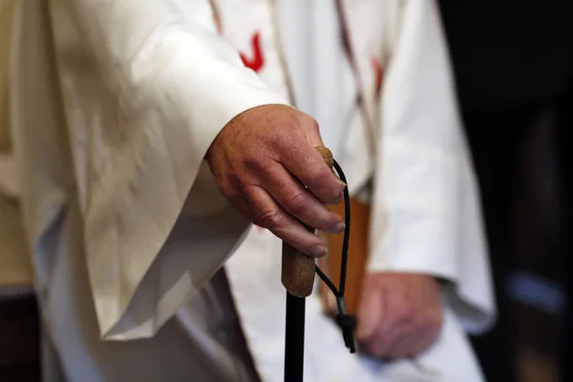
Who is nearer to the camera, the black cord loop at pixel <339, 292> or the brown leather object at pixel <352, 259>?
the black cord loop

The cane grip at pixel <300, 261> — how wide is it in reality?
2.4 cm

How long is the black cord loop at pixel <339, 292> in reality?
15.6 cm

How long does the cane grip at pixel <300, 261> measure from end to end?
11.5 cm

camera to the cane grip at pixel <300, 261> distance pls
84.2 cm

